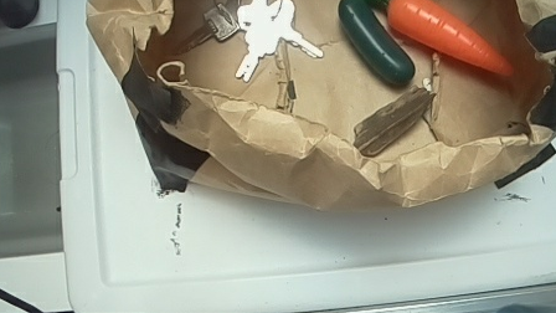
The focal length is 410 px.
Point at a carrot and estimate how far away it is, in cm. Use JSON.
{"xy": [447, 32], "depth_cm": 27.5}
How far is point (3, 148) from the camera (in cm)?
30.0
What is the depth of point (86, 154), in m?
0.291
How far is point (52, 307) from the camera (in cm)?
28.6
